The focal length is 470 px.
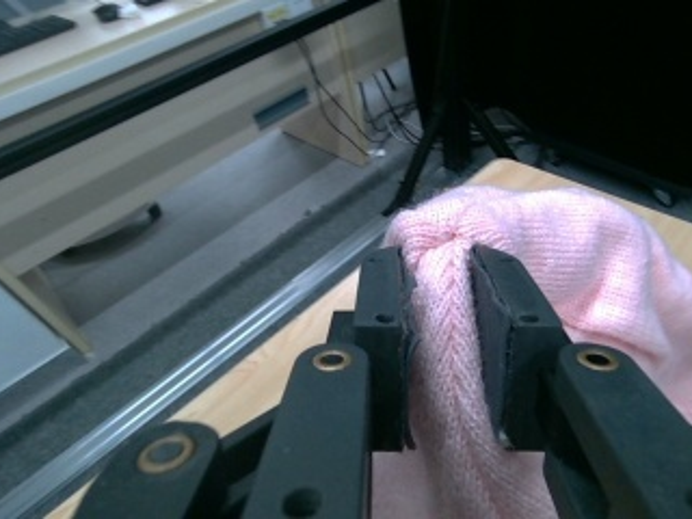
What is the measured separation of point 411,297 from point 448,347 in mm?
16

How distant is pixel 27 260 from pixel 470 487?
1.44m

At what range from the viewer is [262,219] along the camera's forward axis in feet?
5.74

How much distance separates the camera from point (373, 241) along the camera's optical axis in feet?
5.07

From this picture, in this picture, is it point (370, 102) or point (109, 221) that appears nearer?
point (109, 221)

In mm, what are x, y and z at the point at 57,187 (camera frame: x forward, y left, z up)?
(1237, 716, 181)

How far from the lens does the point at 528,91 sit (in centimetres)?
155.5

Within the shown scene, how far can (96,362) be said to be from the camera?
142.5 centimetres

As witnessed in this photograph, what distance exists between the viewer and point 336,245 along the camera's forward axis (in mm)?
1570

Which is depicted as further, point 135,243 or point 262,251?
point 135,243

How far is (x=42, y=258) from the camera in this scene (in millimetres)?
1288

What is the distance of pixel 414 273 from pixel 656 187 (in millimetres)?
1631

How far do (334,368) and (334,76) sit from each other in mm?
1703

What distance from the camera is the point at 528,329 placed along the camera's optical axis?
2.94 inches

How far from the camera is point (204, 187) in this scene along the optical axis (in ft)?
6.51

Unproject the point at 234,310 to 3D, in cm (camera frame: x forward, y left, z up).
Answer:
(145.3, 33.1, -15.4)

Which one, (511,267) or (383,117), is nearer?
(511,267)

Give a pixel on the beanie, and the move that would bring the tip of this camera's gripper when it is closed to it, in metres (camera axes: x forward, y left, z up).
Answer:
(593, 269), offset (0.028, -0.057, 0.004)
